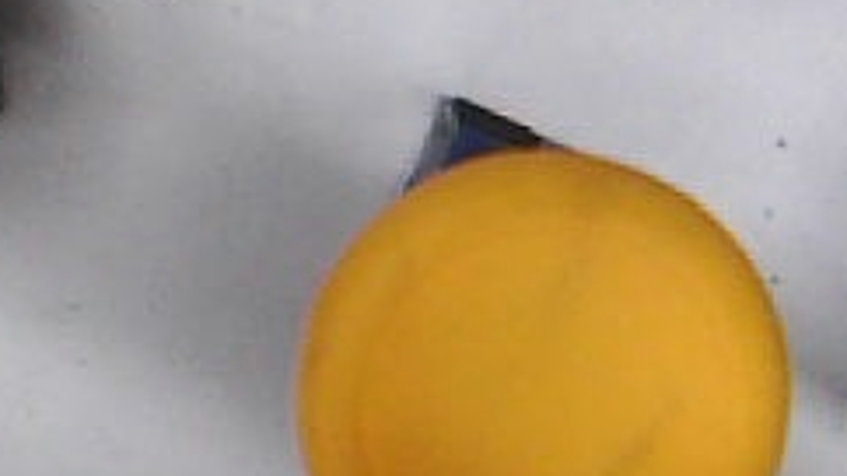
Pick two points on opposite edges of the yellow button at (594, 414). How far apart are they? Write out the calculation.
True span ≈ 3.7 cm
Edges: (312, 320), (776, 475)
Apparent span = √((776 − 312)² + (475 − 320)²) = 489 px
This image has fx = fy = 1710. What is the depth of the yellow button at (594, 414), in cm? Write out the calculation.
Distance from the camera = focal length × true span / apparent span = 1710 × 3.7 / 489 = 12.9 cm
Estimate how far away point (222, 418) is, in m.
0.20
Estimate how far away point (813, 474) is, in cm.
20.8
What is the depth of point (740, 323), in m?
0.13
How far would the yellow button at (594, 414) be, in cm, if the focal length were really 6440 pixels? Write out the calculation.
Distance from the camera = focal length × true span / apparent span = 6440 × 3.7 / 489 = 48.7 cm
